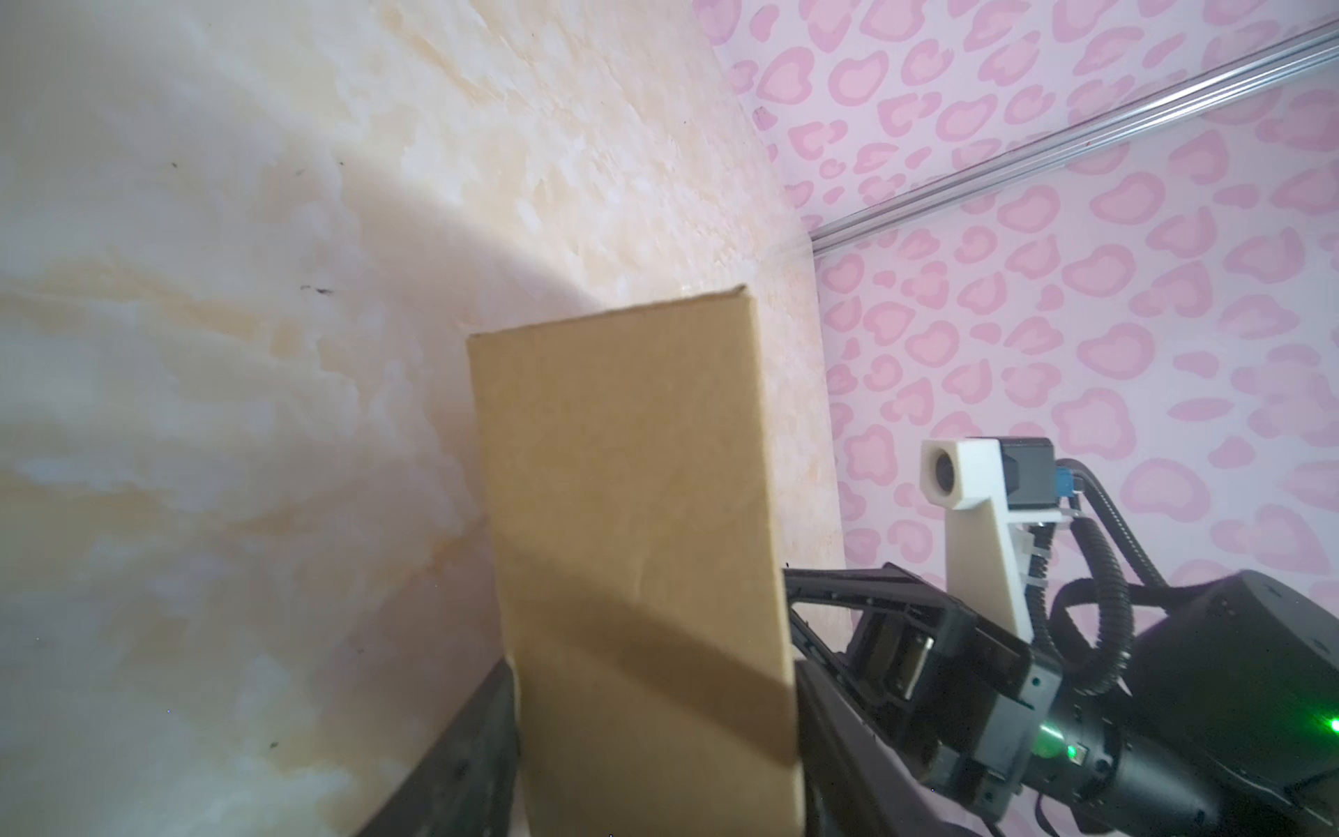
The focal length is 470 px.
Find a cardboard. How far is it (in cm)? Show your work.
Location: (621, 402)
Edges: (498, 592), (777, 561)
Apparent size = √((777 − 498)² + (592 − 561)²) = 281 px
Real size ≈ 4.9 cm
Distance = focal length × real size / apparent size = 470 × 4.9 / 281 = 8.2 cm
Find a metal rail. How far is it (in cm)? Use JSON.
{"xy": [1104, 126], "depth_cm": 64.5}
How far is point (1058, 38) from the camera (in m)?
0.566
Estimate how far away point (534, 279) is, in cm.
23.6
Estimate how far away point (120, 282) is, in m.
0.116
